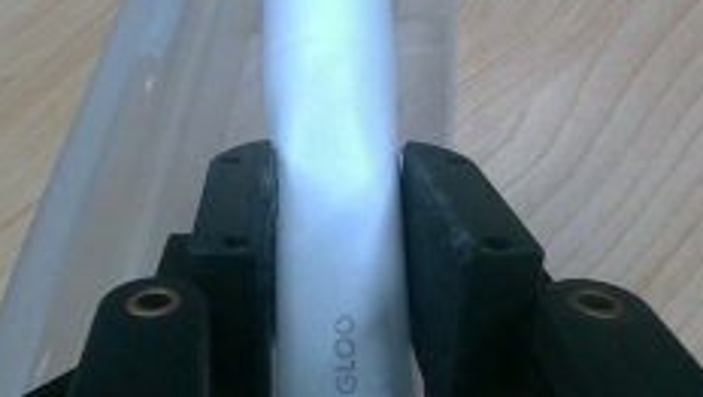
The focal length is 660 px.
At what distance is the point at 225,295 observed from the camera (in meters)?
0.075

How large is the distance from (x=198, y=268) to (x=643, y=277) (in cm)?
12.0

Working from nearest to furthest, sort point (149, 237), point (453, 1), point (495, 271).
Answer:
1. point (495, 271)
2. point (149, 237)
3. point (453, 1)

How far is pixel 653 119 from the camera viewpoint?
0.181 metres

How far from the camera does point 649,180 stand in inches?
6.77

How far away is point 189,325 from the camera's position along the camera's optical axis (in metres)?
0.067

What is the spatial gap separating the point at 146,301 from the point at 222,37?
14.9 centimetres

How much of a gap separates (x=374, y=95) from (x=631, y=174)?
0.336ft

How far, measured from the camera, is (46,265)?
0.261ft

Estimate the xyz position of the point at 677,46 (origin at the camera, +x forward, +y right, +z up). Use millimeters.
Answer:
(192, 89, 42)

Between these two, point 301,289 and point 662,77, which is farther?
point 662,77

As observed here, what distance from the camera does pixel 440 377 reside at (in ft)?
0.271

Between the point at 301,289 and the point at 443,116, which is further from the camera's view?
the point at 443,116

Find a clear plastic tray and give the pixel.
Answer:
(131, 119)

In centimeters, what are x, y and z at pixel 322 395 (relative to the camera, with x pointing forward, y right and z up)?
(8.3, -0.4, -2.5)

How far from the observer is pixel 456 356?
7.8 centimetres

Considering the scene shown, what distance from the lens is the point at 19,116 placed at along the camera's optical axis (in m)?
0.219

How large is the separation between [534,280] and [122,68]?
6.6 centimetres
